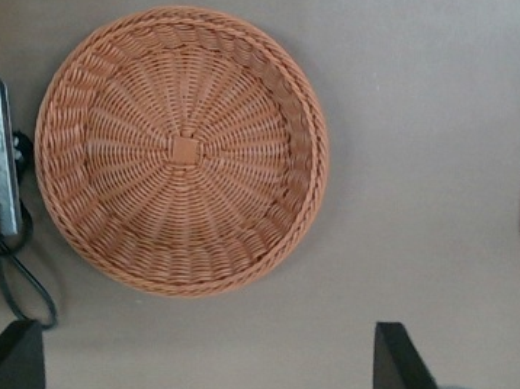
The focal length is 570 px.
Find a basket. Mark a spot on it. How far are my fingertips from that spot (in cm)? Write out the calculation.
Where the fingertips would meet: at (213, 330), depth ≈ 16.3 cm
Basket: at (182, 141), depth ≈ 59.2 cm
Ahead = object depth − fingertip depth = 59.2 − 16.3 = 42.9 cm
Right of the fingertips ≈ -6.4 cm
Down from the fingertips ≈ -6.1 cm
Total distance = √(ahead² + right² + down²) = √(42.9² + (-6.4)² + (-6.1)²) = 43.8 cm
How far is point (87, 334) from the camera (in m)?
0.649
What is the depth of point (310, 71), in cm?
59.8
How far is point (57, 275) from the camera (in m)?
0.636
